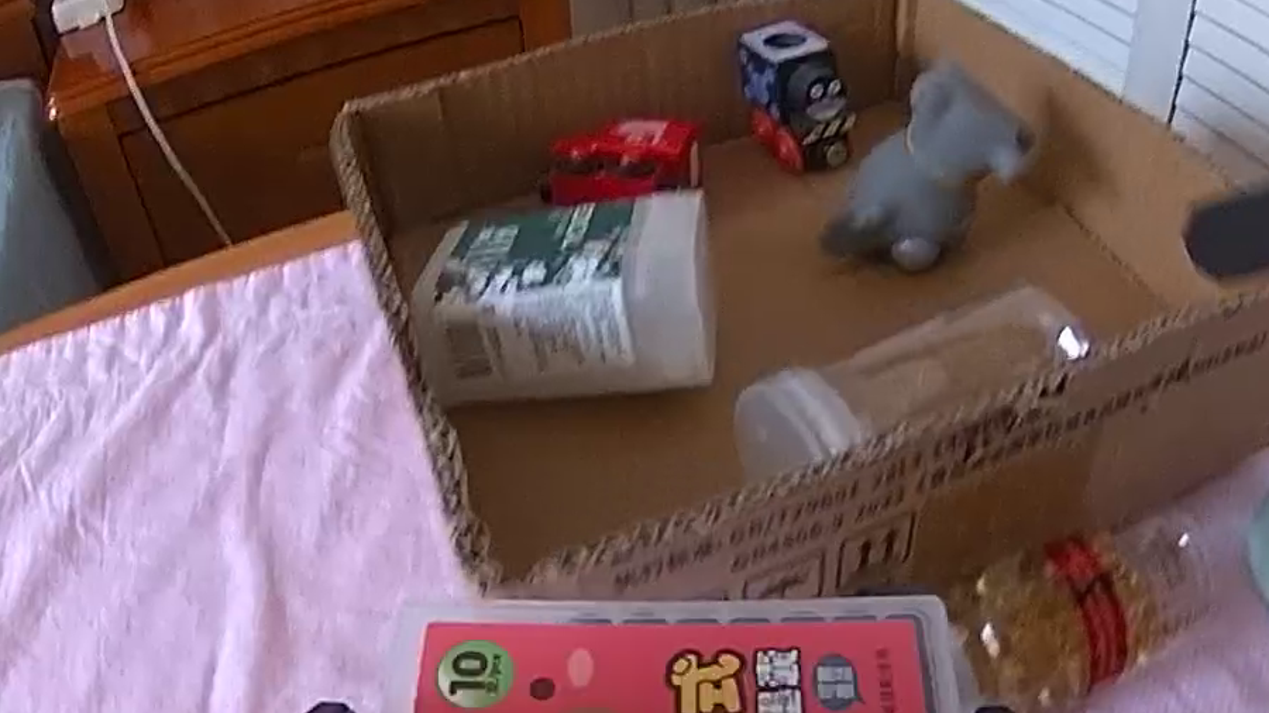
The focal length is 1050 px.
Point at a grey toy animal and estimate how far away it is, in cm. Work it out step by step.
Location: (907, 207)
Opposite edges: (876, 147), (971, 212)
Apparent span = sqrt((971 - 876)^2 + (212 - 147)^2) = 115 px
Actual span ≈ 3.9 cm
Distance = focal length * actual span / apparent span = 1050 * 3.9 / 115 = 35.6 cm
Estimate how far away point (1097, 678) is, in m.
0.230
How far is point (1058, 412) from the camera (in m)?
0.230
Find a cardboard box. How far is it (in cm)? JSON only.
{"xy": [1096, 423], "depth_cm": 23.9}
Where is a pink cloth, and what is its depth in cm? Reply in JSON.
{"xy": [195, 519], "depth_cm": 31.6}
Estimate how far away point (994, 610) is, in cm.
22.8
